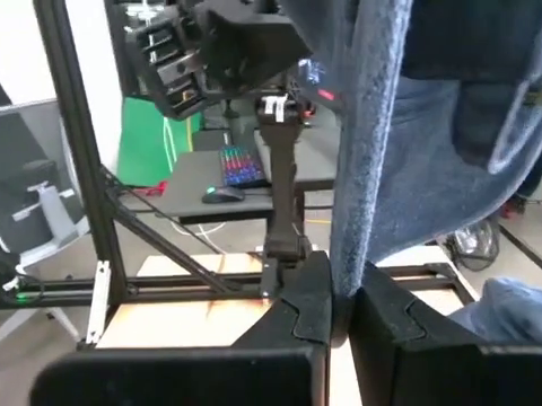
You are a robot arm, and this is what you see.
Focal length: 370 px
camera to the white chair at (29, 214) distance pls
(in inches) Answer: It's about 64.9 inches away.
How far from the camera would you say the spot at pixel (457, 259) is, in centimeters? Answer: Approximately 215.5 centimeters.
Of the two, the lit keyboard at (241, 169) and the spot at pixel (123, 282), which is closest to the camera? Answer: The spot at pixel (123, 282) is closest.
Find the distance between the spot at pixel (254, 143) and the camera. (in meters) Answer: Depth: 1.538 meters.
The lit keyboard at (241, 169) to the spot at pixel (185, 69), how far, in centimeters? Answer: I get 107.8 centimeters.
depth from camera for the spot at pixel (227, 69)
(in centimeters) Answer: I'd estimate 23.6 centimeters.
